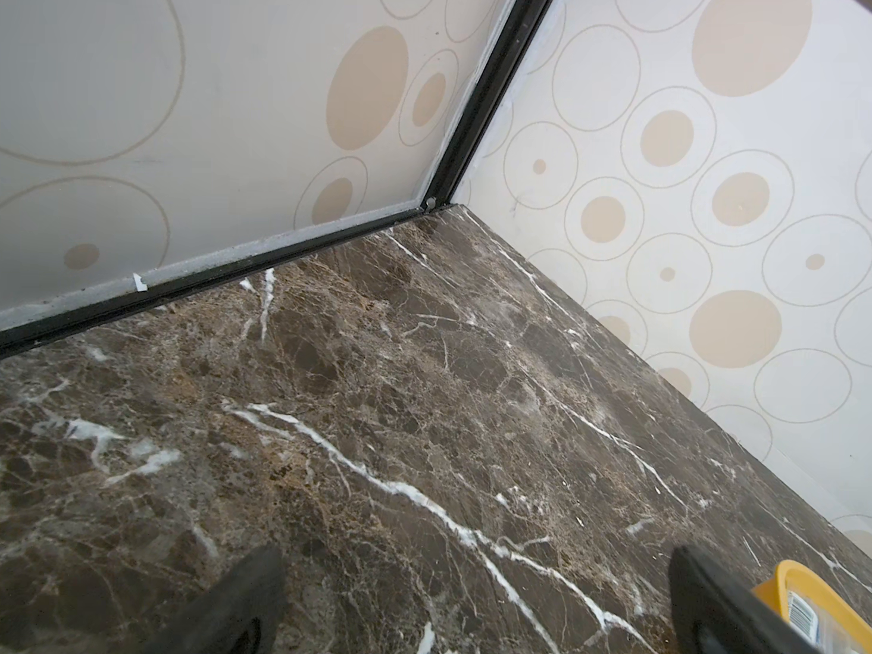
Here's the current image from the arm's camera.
what's the in-plane offset to the yellow plastic tray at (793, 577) from the tool tip's line
Use a full sentence. The gripper is lined up with the yellow plastic tray once it moves 22.6cm to the right and 17.7cm down.
Report the distance the yellow plastic tray lies ahead of the fingertips along the gripper's heading. Use a full sentence. Along where the gripper points, the separation between its tips and the yellow plastic tray is 11.8cm.
